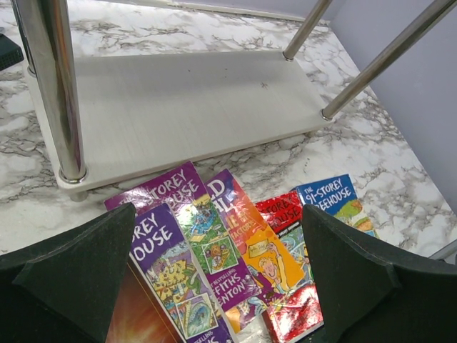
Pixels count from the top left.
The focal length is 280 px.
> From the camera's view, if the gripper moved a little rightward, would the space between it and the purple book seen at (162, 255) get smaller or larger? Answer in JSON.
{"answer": "larger"}
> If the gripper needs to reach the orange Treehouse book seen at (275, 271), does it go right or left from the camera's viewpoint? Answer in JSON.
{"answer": "right"}
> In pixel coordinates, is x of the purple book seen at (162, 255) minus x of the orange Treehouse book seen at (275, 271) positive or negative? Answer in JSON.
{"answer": "negative"}
